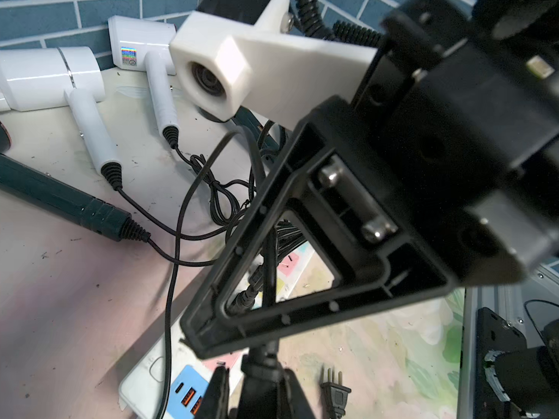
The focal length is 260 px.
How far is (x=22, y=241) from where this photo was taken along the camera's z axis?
226mm

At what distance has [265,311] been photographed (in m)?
0.07

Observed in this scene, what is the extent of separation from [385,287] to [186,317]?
56 mm

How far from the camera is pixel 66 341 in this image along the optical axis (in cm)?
19.9

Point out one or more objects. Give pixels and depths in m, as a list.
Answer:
- power strip (149,373): 0.190 m
- black plug (267,364): 0.075 m

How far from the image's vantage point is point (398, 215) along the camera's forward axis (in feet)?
0.21

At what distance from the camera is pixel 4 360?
176mm

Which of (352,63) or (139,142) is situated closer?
(352,63)

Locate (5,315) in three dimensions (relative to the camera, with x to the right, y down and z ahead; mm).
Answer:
(-240, 87, 191)

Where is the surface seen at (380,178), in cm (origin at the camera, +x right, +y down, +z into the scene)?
(2.4, -0.7, 6.8)

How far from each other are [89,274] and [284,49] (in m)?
0.27

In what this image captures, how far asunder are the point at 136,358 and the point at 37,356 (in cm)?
7.9

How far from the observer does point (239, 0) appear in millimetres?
93

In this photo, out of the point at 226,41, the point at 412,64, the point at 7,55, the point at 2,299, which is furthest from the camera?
the point at 7,55

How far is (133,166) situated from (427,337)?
1.481 ft

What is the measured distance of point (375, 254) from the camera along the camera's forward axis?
66mm

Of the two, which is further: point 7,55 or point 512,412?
point 512,412

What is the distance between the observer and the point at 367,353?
31.5 centimetres
